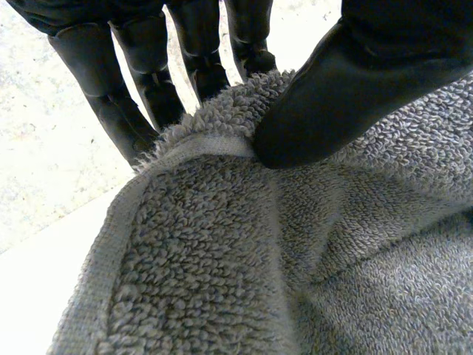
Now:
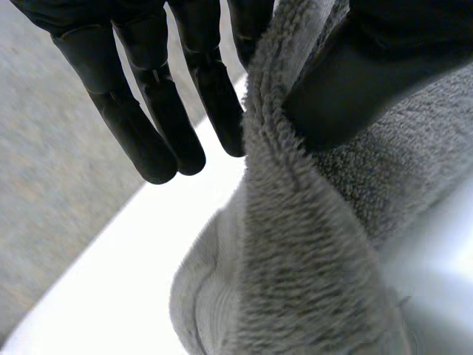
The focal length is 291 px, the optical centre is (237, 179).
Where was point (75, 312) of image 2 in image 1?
[22, 282]
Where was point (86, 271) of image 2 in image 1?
[50, 243]
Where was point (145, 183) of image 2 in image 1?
hidden
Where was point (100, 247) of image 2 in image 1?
[73, 223]
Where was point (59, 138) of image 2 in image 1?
[70, 103]
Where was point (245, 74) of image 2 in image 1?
hidden
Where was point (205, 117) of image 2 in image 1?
hidden
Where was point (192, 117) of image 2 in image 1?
hidden
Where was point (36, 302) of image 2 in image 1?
out of view
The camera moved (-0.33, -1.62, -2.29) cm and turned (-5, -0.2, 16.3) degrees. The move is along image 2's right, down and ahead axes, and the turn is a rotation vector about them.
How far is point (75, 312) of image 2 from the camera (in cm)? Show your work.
Same point in image 1: (22, 282)
Lens distortion: small
Without the rotation = (22, 282) rotated by (5, 0.2, -16.3) degrees = (64, 308)
Shift in x = 64 - 75 = -11 px
Pixels from centre = 64 - 237 = -173 px
Depth = (focal length · move right - pixels from centre · move ahead) / shift = (291 · (-0.33) - (-173) · (-2.29)) / (-11) = (-96.03 - 396.17) / (-11) = -492.2 / (-11) = 44.7 cm
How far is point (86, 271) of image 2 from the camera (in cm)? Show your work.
Same point in image 1: (50, 243)
Lens distortion: small
Without the rotation = (50, 243) rotated by (5, 0.2, -16.3) degrees = (77, 265)
Shift in x = 77 - 86 = -9 px, too small to triangulate
Depth ≈ 51.4 cm
